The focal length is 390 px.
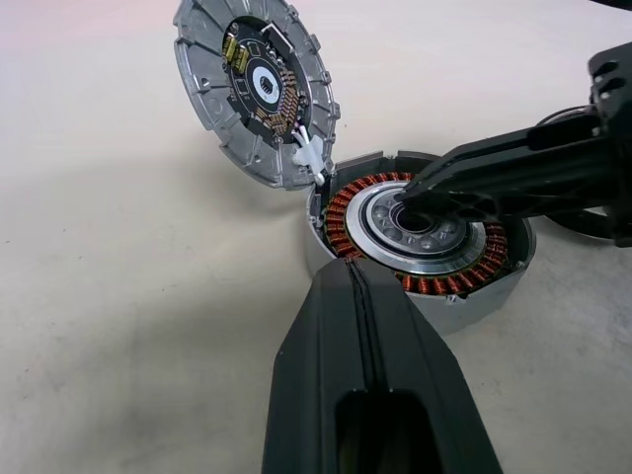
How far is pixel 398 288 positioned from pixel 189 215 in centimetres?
14.8

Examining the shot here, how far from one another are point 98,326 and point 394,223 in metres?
0.127

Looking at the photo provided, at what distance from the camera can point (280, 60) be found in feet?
0.577

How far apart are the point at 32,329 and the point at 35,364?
0.017m

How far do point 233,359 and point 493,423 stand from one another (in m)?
0.093

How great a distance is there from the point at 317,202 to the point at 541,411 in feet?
0.380

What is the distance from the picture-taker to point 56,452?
0.395ft

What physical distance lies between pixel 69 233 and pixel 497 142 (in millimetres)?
196

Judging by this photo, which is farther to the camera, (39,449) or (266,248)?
(266,248)

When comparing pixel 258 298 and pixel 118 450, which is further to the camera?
pixel 258 298

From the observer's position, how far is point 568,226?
20.0 cm

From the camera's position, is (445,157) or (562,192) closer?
(562,192)

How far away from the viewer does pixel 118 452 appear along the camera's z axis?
12.1 cm

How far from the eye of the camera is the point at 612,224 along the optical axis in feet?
0.443

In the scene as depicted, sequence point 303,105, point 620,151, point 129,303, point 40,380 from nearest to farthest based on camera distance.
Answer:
1. point 620,151
2. point 40,380
3. point 129,303
4. point 303,105

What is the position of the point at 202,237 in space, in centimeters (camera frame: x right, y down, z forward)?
(-5.4, -0.1, 19.0)

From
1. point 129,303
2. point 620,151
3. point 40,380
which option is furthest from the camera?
point 129,303

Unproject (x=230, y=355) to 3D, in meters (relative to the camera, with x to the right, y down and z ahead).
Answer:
(-0.031, 0.044, 0.146)

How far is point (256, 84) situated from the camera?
160 millimetres

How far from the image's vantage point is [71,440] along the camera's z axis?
0.123 meters

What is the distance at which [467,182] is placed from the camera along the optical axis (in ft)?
0.472

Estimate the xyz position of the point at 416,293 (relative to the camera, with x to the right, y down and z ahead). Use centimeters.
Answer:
(3.5, 1.9, 13.3)

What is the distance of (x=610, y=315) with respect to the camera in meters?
0.162
